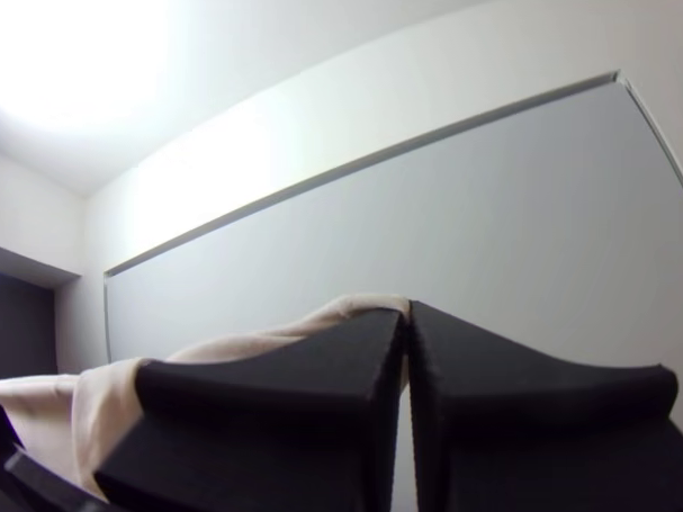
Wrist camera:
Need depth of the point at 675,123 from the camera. Around 67.0cm.
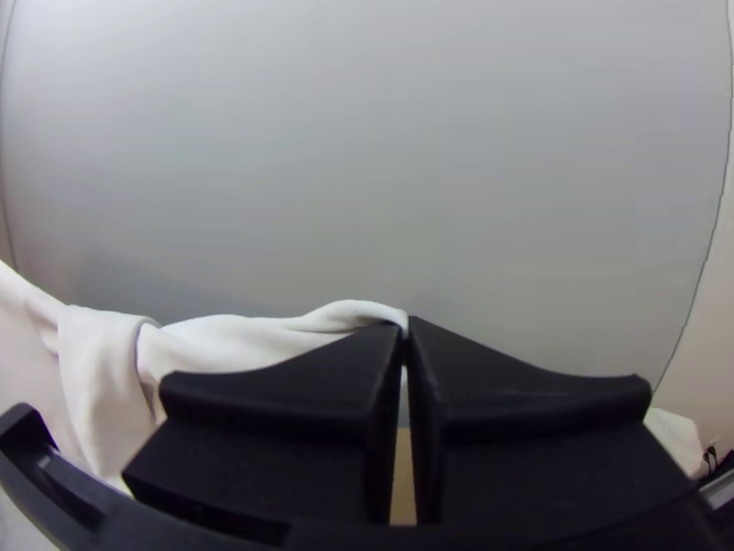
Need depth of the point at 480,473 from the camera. Around 3.8cm.
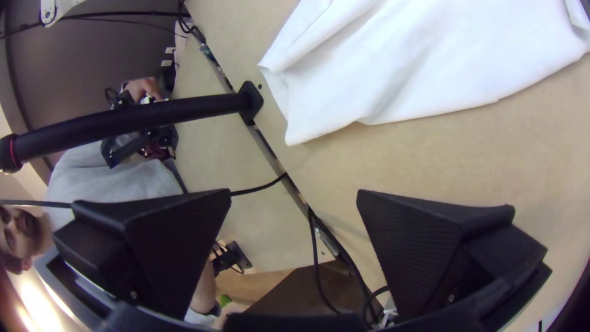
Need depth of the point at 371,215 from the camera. Around 9.1cm.
